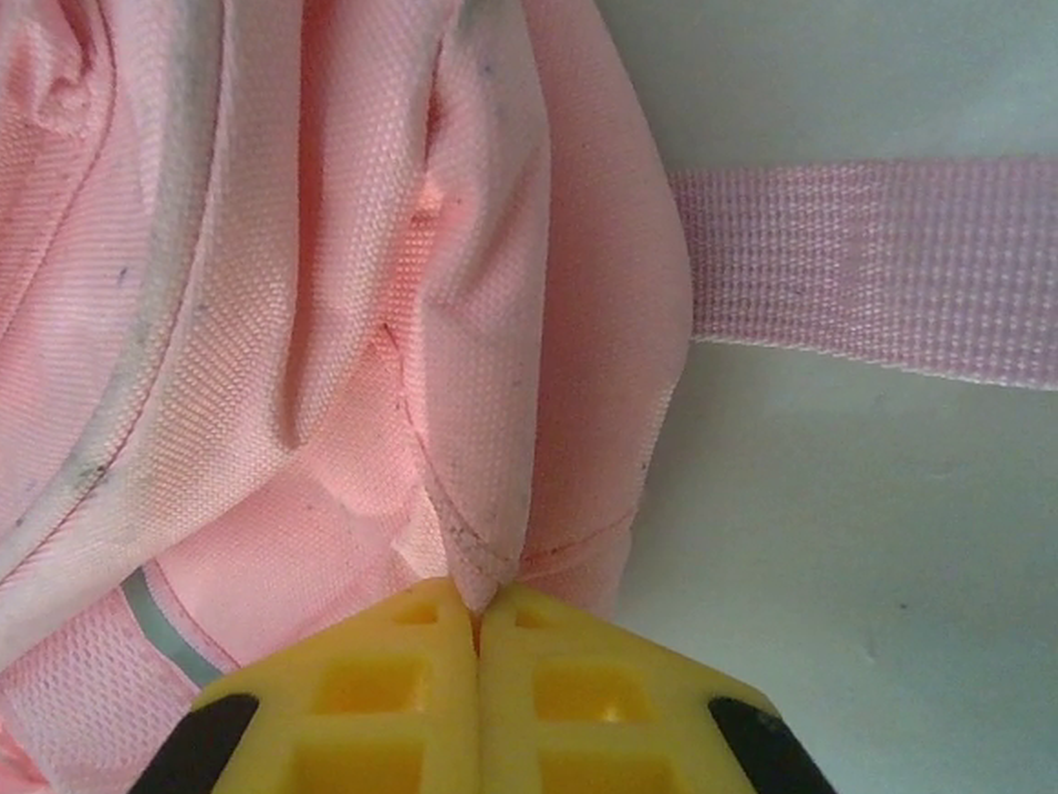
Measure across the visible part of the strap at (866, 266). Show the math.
Real span ≈ 2.6 cm
Opposite edges: (866, 163), (866, 360)
Span in the image = 360 − 163 = 197 px
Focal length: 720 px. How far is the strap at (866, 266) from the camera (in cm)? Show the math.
Distance = focal length × real span ÷ span in the image = 720 × 2.6 ÷ 197 = 9.5 cm
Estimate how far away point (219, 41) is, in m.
0.080
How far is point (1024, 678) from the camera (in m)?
0.087
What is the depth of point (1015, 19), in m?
0.082
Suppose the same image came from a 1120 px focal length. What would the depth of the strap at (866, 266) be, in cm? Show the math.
Distance = focal length × real span ÷ span in the image = 1120 × 2.6 ÷ 197 = 14.8 cm
